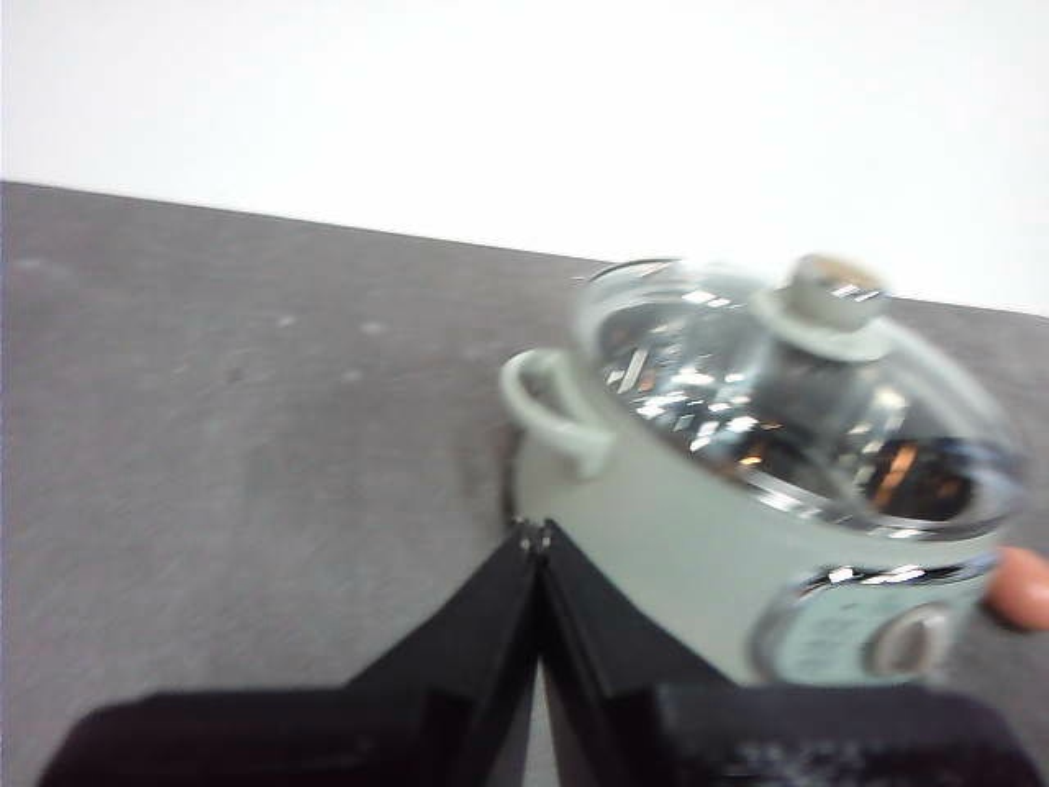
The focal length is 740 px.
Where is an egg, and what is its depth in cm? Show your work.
Location: (1023, 589)
Edges: (1015, 548), (1015, 630)
Apparent size = 630 - 548 = 82 px
True size: about 5.1 cm
Depth = focal length * true size / apparent size = 740 * 5.1 / 82 = 46.0 cm
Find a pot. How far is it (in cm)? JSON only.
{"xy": [689, 541], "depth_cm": 31.5}
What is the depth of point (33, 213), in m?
0.614
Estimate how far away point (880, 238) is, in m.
0.892
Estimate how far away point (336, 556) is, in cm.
39.3
